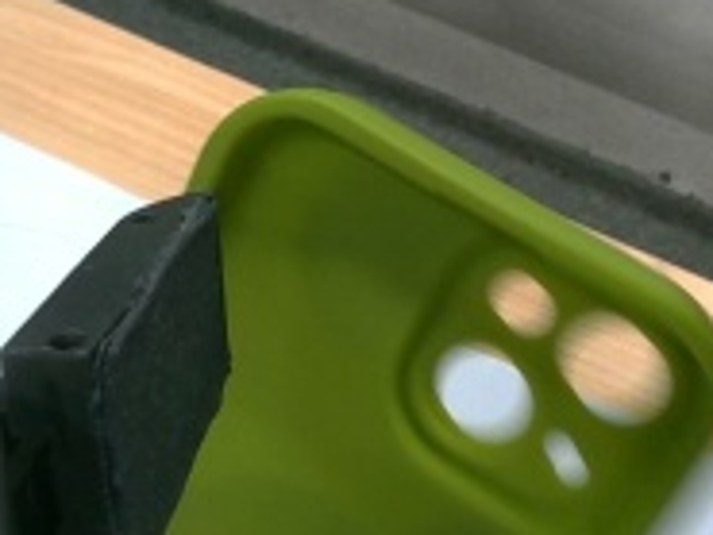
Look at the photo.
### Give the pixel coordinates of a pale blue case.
Pale blue case not found

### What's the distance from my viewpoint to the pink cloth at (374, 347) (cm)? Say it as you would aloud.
Not in the image

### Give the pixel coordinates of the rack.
No rack visible

### Depth estimate for the green phone case at (371, 429), please. (Unit: cm) Say it as you would aloud.
Thirteen centimetres

### Which sits in front relative to the camera, the surface at (360, 436) or the surface at (314, 48)?
The surface at (360, 436)

